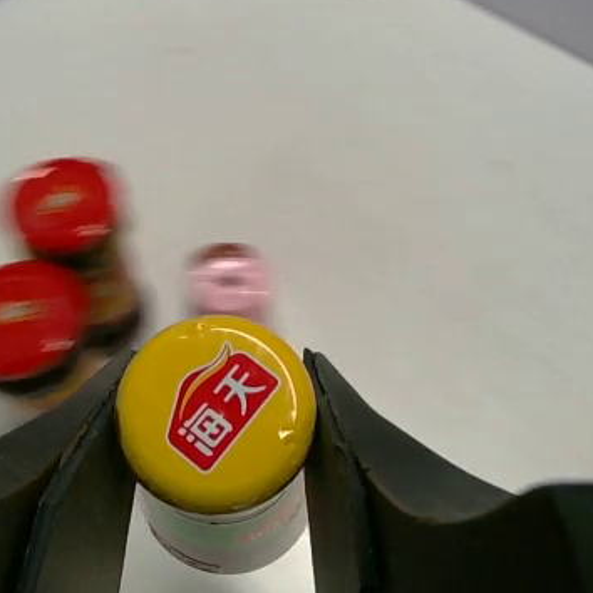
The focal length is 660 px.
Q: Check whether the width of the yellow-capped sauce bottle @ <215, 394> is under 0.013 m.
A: no
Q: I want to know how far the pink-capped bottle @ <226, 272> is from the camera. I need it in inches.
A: 14.6 in
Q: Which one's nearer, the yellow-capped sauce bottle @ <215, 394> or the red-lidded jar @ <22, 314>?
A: the yellow-capped sauce bottle
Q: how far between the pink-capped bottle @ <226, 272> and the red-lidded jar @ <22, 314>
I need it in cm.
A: 11.2 cm
